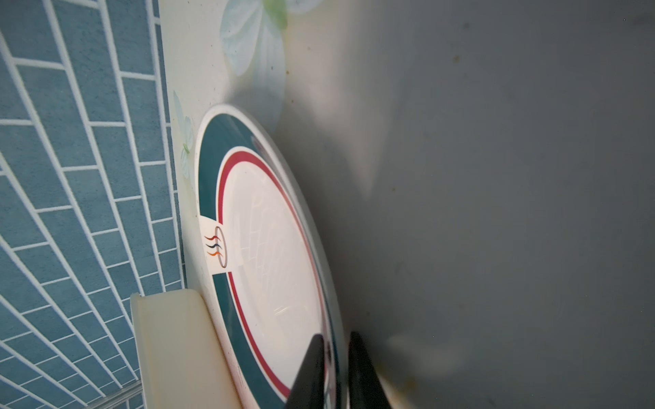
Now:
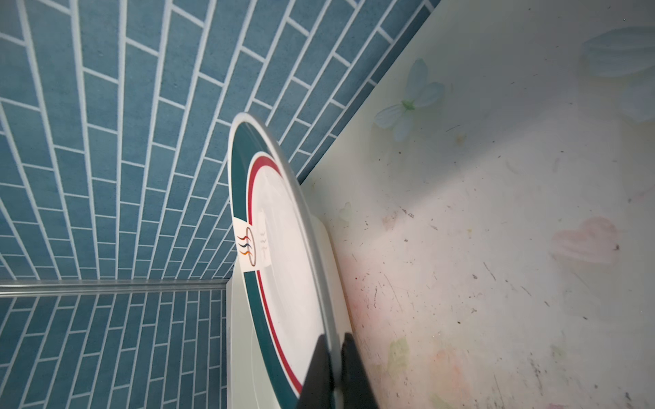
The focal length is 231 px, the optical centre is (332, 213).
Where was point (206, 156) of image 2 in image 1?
[43, 283]
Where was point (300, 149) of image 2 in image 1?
[154, 220]
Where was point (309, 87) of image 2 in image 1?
[96, 167]
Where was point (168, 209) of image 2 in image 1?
[55, 342]
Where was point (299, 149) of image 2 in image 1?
[152, 221]
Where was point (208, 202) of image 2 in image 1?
[98, 313]
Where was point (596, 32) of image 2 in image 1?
[219, 13]
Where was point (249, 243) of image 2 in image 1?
moved
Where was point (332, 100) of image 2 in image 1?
[140, 164]
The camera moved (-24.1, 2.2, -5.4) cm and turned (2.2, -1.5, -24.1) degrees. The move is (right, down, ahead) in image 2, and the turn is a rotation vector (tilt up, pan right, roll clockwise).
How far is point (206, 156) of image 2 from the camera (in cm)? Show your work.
Same point in image 1: (43, 283)
Lens distortion: small
Without the rotation = (43, 283) rotated by (-2.2, 1.5, 24.1) degrees = (52, 170)
Parallax in x = 52 - 206 = -154 px
Pixels from centre = 52 - 332 = -280 px
Depth = (focal length * move right - pixels from centre * move ahead) / parallax = (231 * (-24.1) - (-280) * (-5.4)) / (-154) = (-5567.1 - 1512) / (-154) = -7079.1 / (-154) = 46.0 cm
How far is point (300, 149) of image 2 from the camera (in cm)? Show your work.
Same point in image 1: (154, 220)
Lens distortion: small
Without the rotation = (154, 220) rotated by (-2.2, 1.5, 24.1) degrees = (174, 158)
Parallax in x = 174 - 300 = -126 px
Pixels from centre = 174 - 332 = -158 px
Depth = (focal length * move right - pixels from centre * move ahead) / parallax = (231 * (-24.1) - (-158) * (-5.4)) / (-126) = (-5567.1 - 853.2) / (-126) = -6420.3 / (-126) = 51.0 cm
